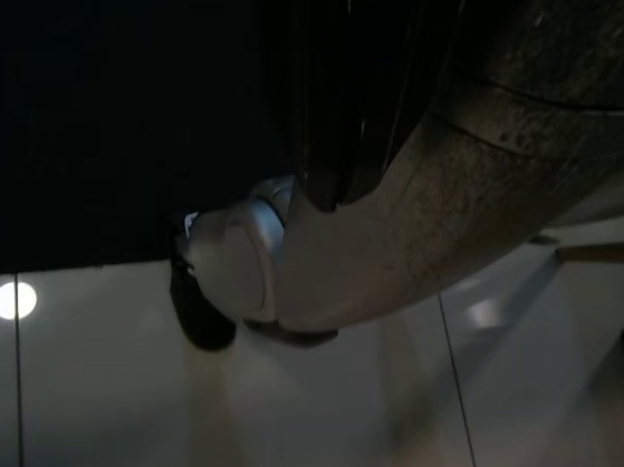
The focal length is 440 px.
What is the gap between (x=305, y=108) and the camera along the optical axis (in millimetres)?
72

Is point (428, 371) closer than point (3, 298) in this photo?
No

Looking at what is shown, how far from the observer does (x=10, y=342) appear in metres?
0.465

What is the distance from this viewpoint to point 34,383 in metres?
0.464

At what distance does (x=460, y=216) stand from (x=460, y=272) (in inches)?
1.38

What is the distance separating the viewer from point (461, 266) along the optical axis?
6.07 inches

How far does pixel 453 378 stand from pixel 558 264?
310 millimetres

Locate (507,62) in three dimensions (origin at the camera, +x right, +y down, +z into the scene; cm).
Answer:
(4.2, -3.7, 9.8)

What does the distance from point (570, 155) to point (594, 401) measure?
0.886 metres

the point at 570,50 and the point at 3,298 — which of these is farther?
the point at 3,298

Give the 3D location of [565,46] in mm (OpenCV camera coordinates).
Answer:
(51, -38, 93)

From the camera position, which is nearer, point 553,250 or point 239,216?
point 239,216

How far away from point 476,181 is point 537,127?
0.065 feet

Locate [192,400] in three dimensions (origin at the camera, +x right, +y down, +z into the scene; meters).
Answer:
(-0.142, 0.199, 0.513)

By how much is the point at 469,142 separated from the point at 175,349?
48.5cm

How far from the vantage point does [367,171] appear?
0.280ft

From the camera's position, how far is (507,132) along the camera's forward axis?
10.6cm

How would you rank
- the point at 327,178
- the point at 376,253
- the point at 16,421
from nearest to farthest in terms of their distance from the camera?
the point at 327,178 < the point at 376,253 < the point at 16,421

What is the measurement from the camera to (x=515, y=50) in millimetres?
96

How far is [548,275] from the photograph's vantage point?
79.0 cm

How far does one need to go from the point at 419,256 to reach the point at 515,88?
6.4 cm

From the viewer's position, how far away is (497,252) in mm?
149

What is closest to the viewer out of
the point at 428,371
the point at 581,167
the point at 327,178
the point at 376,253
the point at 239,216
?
the point at 327,178
